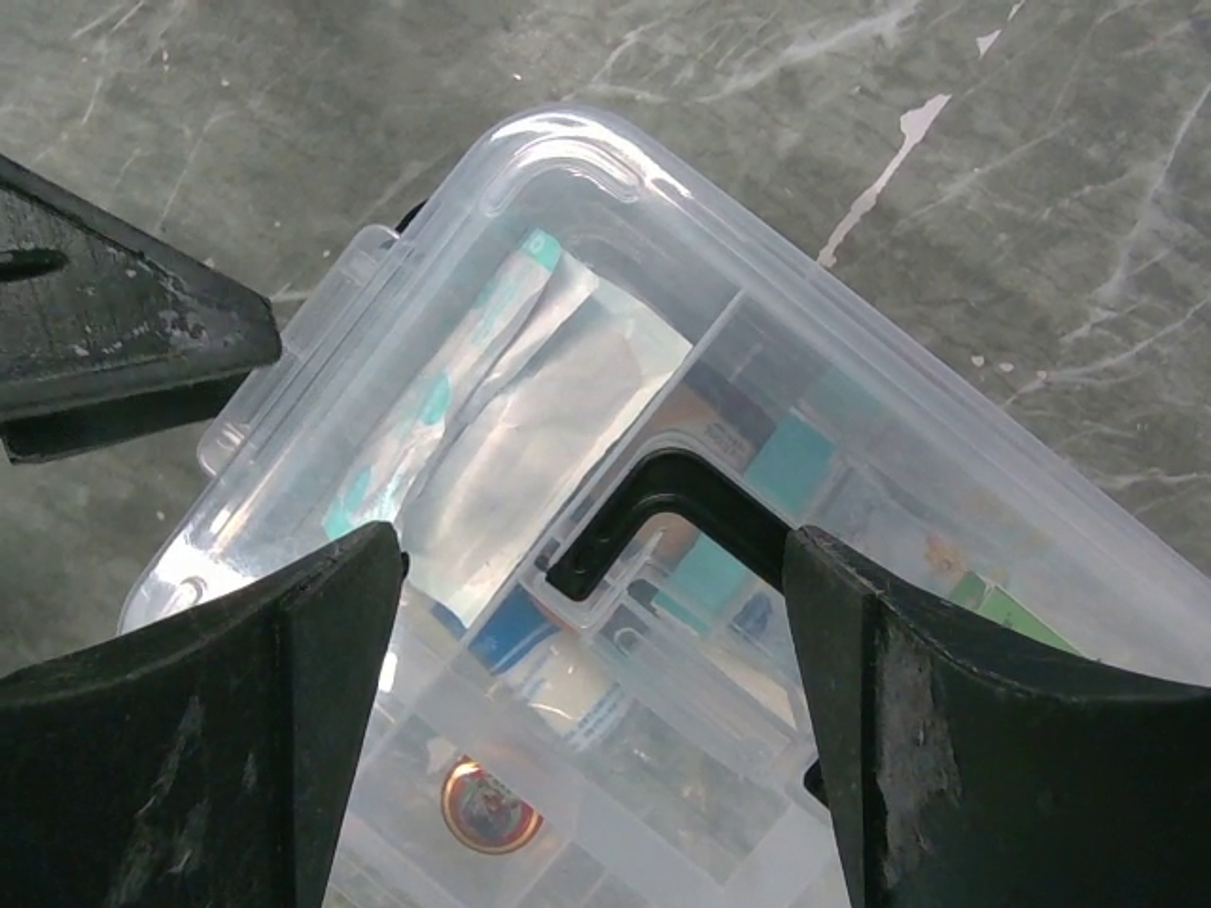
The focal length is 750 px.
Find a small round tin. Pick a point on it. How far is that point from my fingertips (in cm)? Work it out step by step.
Where the fingertips would meet: pixel (604, 532), depth ≈ 14.9 cm
Small round tin: pixel (485, 814), depth ≈ 17.9 cm
Ahead = object depth − fingertip depth = 17.9 − 14.9 = 3.0 cm
Right of the fingertips ≈ -2.9 cm
Down from the fingertips ≈ 7.2 cm
Straight-line distance = √(ahead² + right² + down²) = √(3.0² + (-2.9)² + 7.2²) = 8.3 cm
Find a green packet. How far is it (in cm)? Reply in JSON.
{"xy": [973, 591], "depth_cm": 15.4}
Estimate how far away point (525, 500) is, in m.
0.160
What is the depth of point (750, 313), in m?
0.152
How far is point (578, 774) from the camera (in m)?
0.162
